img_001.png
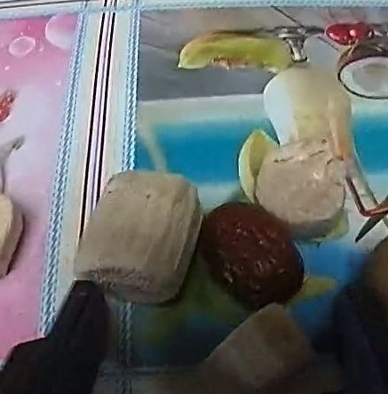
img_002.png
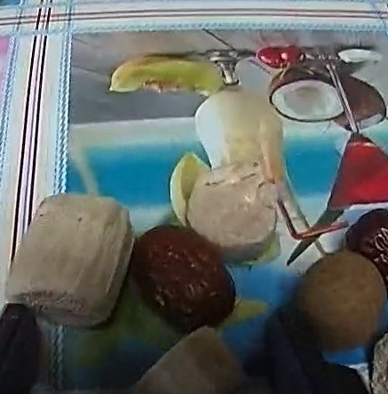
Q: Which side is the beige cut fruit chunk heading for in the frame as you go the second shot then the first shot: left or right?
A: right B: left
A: A
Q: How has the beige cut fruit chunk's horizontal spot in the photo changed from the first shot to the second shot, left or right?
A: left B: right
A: A
